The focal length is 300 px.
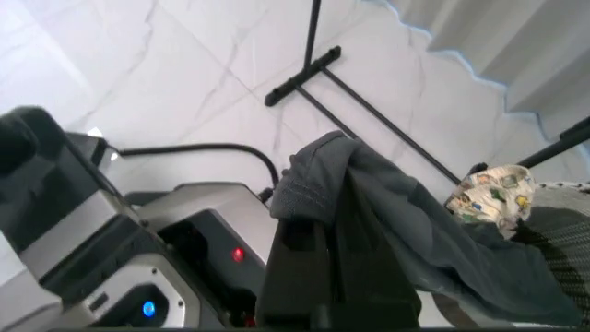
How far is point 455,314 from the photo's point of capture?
2.628ft

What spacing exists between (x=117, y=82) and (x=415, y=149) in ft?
3.691

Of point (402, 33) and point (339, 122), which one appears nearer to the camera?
point (339, 122)

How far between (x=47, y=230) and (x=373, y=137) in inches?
37.97

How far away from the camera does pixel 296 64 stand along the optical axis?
1.214 m

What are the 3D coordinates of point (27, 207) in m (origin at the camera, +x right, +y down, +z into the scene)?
(-0.390, 0.063, 0.433)

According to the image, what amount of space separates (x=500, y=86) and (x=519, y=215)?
0.955 meters

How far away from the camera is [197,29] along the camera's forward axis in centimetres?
123.6

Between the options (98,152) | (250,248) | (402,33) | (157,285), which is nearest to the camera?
(157,285)

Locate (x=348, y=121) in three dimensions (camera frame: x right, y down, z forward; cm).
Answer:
(21.4, -16.7, 112.6)

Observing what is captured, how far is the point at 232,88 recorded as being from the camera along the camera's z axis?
1.134 metres

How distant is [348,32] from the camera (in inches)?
51.67

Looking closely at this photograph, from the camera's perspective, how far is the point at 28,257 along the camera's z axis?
1.345ft

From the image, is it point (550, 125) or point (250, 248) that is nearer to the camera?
point (250, 248)

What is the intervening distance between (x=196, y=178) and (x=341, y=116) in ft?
1.872

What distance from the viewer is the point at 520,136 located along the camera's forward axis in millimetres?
1165

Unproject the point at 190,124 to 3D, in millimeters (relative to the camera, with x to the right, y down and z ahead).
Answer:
(-360, -143, 1052)

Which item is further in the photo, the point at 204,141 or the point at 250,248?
the point at 204,141

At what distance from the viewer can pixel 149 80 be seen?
1110 mm

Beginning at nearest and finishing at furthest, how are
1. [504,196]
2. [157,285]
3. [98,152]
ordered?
[157,285] → [504,196] → [98,152]

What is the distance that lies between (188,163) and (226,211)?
392 millimetres

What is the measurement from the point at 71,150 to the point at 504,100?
146.9cm

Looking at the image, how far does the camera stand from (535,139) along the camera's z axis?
45.80 inches
